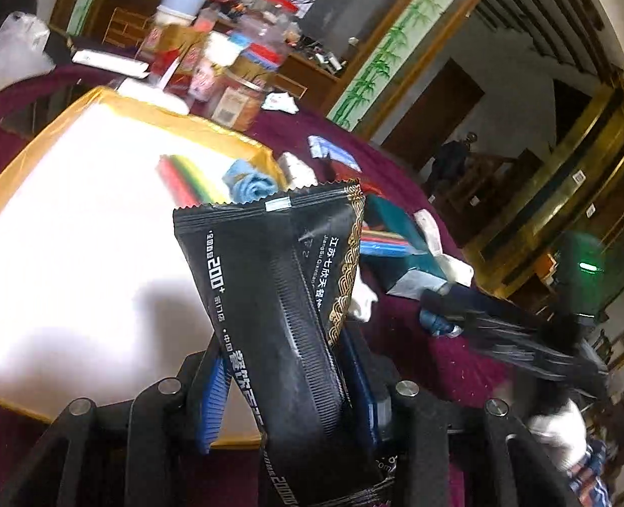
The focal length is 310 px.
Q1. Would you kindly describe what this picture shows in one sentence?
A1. A black packet with white writing is seen up close between dark gripper fingers, above a cluttered table with a dark reddish-purple cover, a shallow container and assorted packages and jars.

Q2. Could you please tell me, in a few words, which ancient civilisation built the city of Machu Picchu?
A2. The Inca

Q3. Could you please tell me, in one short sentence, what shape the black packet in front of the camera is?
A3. It is a long, narrow rectangle.

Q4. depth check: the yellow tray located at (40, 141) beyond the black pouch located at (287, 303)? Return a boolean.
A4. true

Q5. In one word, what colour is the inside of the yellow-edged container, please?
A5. White

